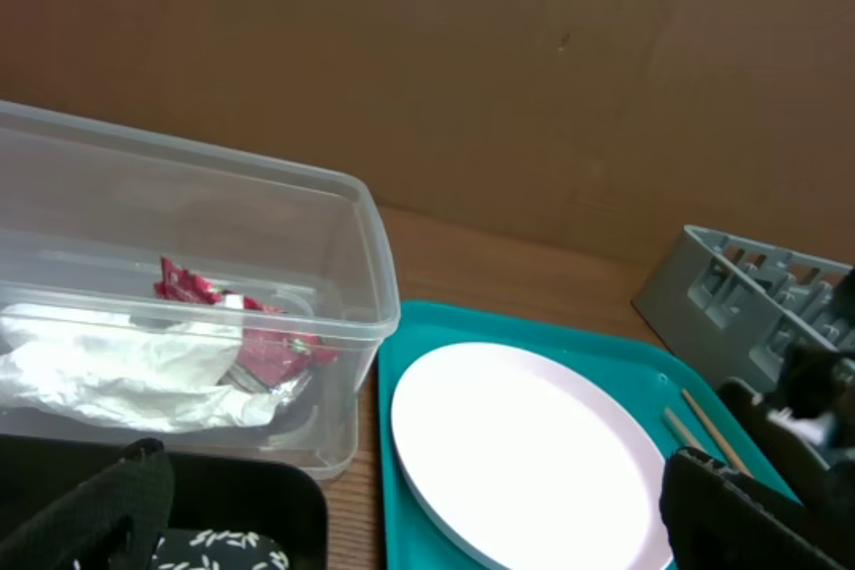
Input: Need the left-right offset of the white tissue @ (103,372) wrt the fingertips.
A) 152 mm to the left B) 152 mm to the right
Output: A)
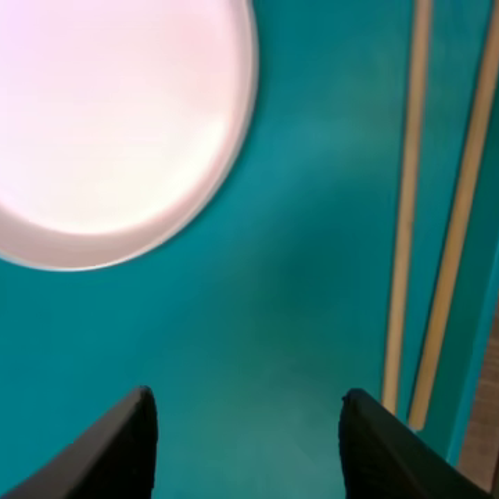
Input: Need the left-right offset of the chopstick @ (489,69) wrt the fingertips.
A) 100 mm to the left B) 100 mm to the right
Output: B)
